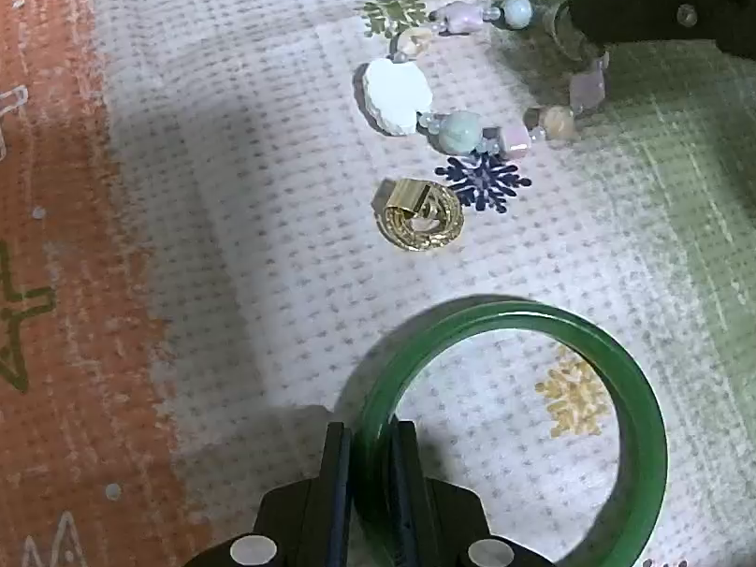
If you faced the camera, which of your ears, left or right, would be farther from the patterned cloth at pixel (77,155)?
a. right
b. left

b. left

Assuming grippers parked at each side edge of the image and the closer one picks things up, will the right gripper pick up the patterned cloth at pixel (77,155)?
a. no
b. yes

a. no

